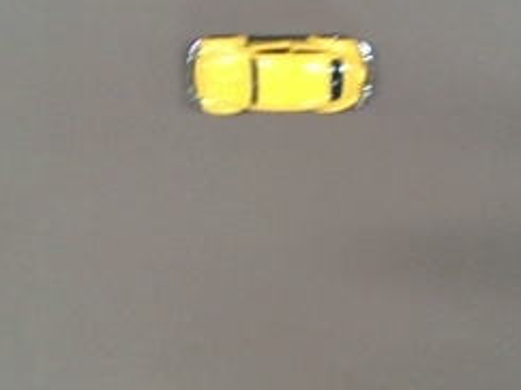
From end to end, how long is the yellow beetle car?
In real life, the yellow beetle car is about 11.4 cm long.

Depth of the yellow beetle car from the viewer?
Judging by eye, the yellow beetle car is 50.1 cm from the camera.

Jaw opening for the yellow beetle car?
From the image, the width of the yellow beetle car is estimated at 4.6 cm.

